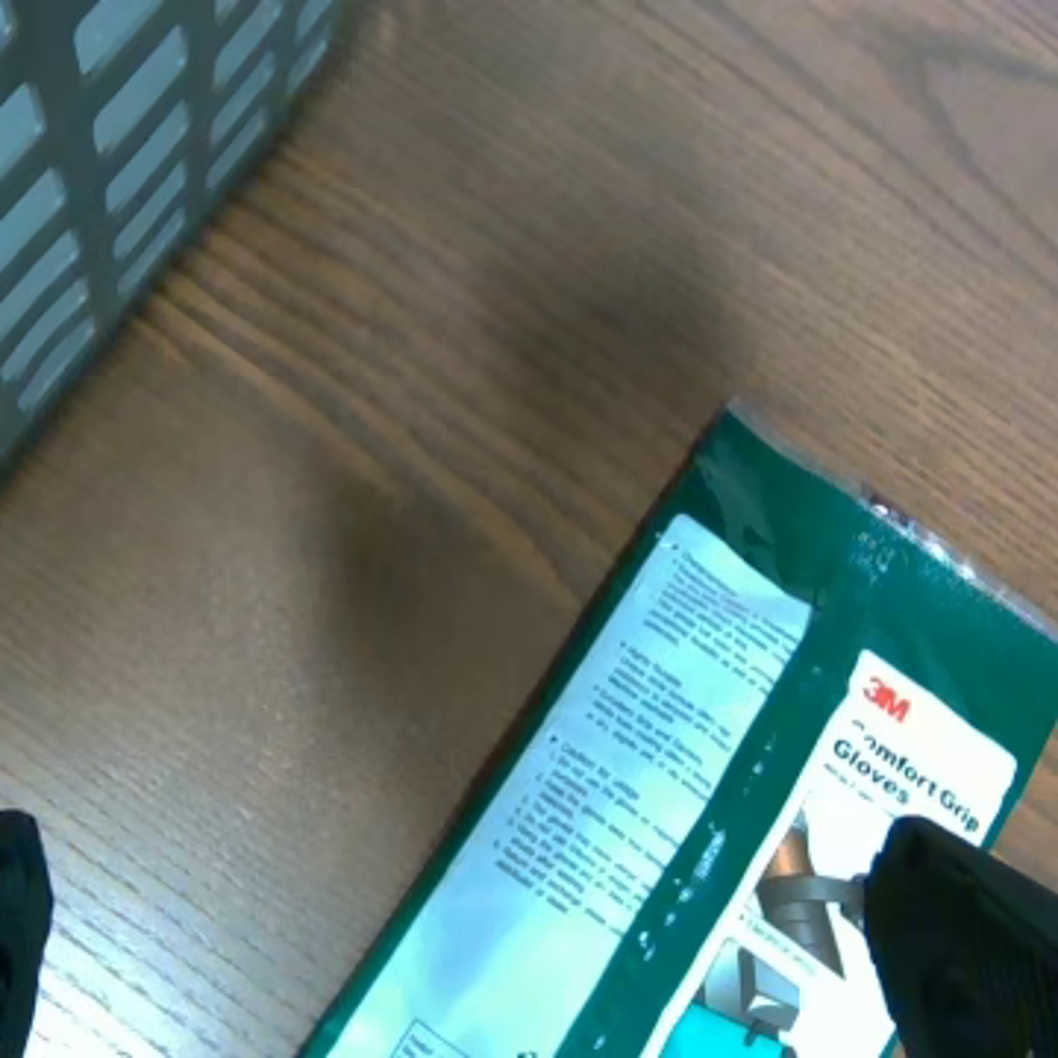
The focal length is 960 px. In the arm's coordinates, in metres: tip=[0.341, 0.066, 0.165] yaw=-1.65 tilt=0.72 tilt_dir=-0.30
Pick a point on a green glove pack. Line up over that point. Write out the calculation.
Green glove pack: at (809, 686)
Where the gripper would land: (326, 805)
Offset right in the image ≈ 0.139 m
Offset up in the image ≈ 0.035 m
Image right, in the arm's axes = (cos(yaw), sin(yaw)) = (cos(-1.65), sin(-1.65)) = (-0.079, -0.997)
Image up, in the arm's axes = (-sin(yaw), cos(yaw)) = (0.997, -0.079)
Move = offset right · image right + offset up · image up = 0.139 · (-0.079, -0.997) + 0.035 · (0.997, -0.079) = (0.024, -0.141) m
New position = tip + move = (0.341, 0.066) + (0.024, -0.141) = (0.365, -0.075) m
Distance to move = √(0.024² + (-0.141)²) = 0.143 m
Lined up to begin with (within 0.02 m)? 0.143 ≥ 0.02, so no
